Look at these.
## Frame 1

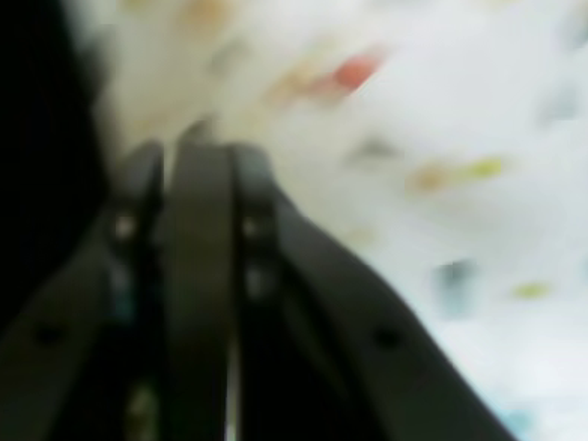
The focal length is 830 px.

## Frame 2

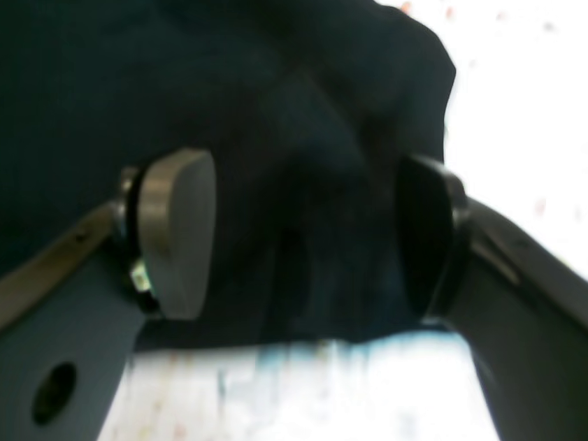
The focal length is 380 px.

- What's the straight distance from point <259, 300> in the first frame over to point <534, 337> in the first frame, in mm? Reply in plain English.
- The actual distance between point <259, 300> in the first frame and point <534, 337> in the first frame is close to 117 mm.
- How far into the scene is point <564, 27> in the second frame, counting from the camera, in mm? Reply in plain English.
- Point <564, 27> in the second frame has a depth from the camera of 198 mm.
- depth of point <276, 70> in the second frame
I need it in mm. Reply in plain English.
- From the lens, point <276, 70> in the second frame is about 190 mm away.
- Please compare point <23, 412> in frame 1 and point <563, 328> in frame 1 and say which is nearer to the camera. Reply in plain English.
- Comparing how far point <23, 412> in frame 1 and point <563, 328> in frame 1 are from the camera, the nearer is point <23, 412> in frame 1.
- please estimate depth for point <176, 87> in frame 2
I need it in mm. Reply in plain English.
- In camera coordinates, point <176, 87> in frame 2 has a depth of 195 mm.
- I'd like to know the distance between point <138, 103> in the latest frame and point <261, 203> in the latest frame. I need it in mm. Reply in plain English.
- The direct distance between point <138, 103> in the latest frame and point <261, 203> in the latest frame works out to 83 mm.
